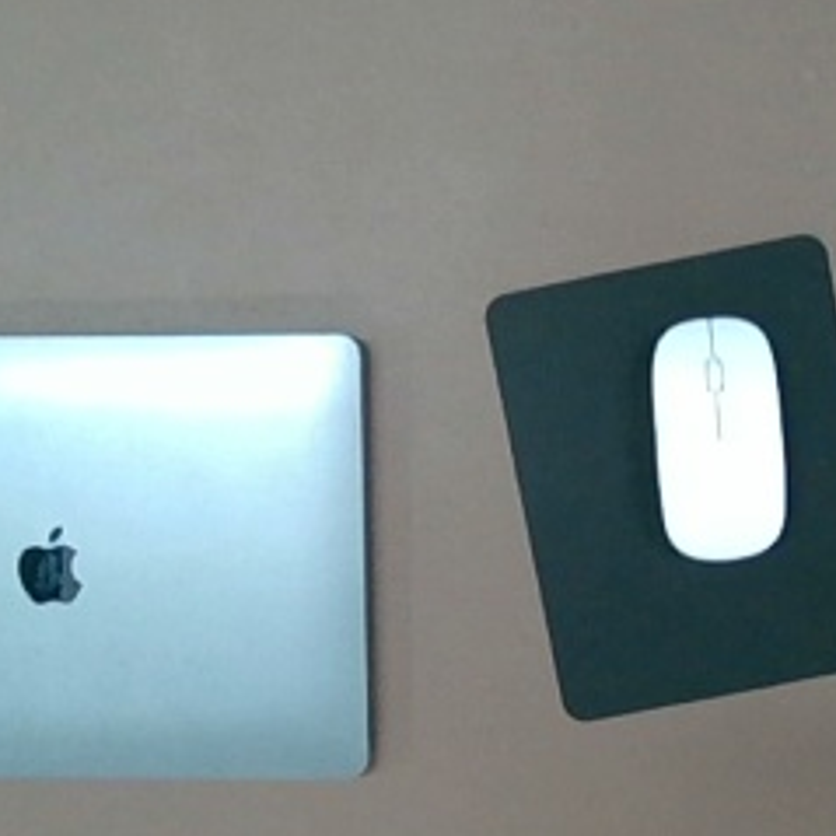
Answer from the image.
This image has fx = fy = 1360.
[request] The length of the white mouse is what? Roughly is fine.
[reply] About 5 inches
[request] I need the width of the white mouse. Roughly is fine.
[reply] About 2 inches
